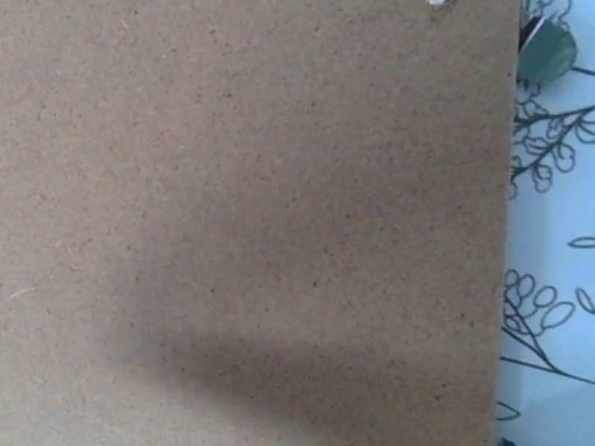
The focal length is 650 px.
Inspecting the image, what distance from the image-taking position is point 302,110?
0.330 feet

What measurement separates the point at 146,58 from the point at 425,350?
0.065 m

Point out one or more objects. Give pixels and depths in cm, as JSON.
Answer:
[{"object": "board", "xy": [11, 216], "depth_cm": 11.9}]

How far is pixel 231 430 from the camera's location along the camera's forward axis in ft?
0.354

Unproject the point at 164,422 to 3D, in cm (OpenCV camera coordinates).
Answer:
(-2.4, 3.6, 11.2)

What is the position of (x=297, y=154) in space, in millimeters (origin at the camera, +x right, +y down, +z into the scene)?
(0, -10, 101)

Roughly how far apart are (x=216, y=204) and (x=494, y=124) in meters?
0.043

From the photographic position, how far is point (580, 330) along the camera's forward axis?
91 millimetres

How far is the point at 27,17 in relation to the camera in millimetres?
114

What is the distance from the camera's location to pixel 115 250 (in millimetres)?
112

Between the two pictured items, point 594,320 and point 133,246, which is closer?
point 594,320

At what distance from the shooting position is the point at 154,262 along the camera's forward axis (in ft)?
0.361

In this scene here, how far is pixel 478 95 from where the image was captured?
93mm

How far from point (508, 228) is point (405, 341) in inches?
0.84

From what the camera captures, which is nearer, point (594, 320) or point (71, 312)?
point (594, 320)

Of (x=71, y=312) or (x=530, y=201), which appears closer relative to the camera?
(x=530, y=201)

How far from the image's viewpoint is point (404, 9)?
9.5cm
